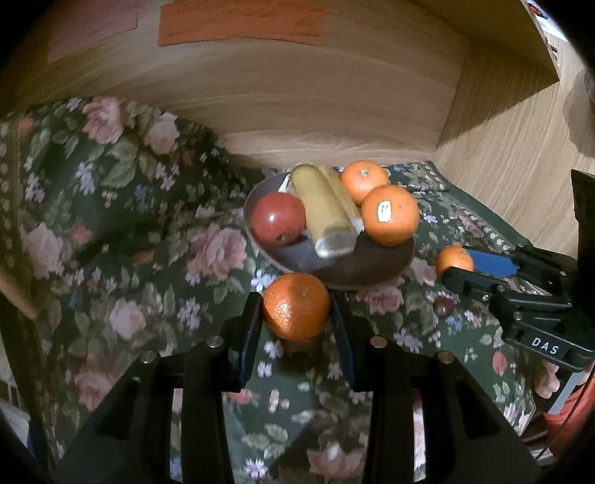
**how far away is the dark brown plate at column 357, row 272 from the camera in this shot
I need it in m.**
0.206 meters

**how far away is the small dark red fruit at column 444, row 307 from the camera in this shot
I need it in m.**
0.176 meters

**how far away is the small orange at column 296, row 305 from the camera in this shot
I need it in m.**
0.105 meters

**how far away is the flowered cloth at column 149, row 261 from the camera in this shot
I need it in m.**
0.184 meters

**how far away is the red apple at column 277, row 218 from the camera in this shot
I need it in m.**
0.187 meters

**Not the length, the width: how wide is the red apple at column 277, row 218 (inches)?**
1.9 inches

